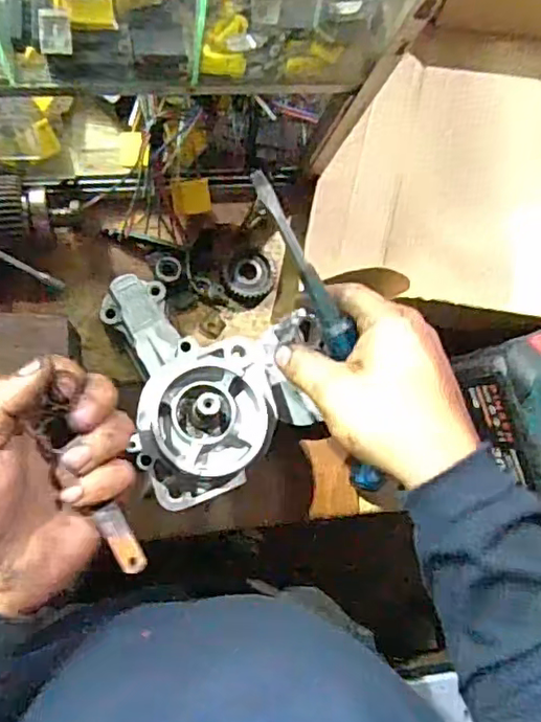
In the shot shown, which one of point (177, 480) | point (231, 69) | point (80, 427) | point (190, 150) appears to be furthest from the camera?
point (190, 150)

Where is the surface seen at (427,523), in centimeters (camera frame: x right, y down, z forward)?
(8.3, 8.7, 33.0)

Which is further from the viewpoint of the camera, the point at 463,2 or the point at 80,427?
the point at 463,2

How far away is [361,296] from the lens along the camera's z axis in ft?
1.231

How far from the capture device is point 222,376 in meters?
0.407

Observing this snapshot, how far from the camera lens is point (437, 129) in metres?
0.545

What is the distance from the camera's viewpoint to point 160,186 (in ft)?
1.595

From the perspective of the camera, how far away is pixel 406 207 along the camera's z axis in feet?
1.754

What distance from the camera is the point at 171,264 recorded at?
48.5cm

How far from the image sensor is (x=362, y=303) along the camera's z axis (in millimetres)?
373

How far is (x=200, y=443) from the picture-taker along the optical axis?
40.0 cm

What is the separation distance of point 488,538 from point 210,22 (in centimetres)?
30.7

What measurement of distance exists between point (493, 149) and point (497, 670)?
41.3 cm

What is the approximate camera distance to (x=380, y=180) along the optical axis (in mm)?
532

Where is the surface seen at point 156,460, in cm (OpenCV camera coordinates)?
(-7.7, 6.7, 40.5)

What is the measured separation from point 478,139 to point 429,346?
27.5 cm

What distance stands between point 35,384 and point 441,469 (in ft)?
0.689

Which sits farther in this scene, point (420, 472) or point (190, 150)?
point (190, 150)

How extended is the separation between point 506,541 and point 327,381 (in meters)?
0.125

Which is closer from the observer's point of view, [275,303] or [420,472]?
[420,472]

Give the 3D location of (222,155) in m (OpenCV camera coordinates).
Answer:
(-0.039, -0.160, 0.498)

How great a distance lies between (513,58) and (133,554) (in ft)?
1.651

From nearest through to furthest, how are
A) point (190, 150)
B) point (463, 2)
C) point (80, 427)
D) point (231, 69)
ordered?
point (80, 427) < point (231, 69) < point (190, 150) < point (463, 2)
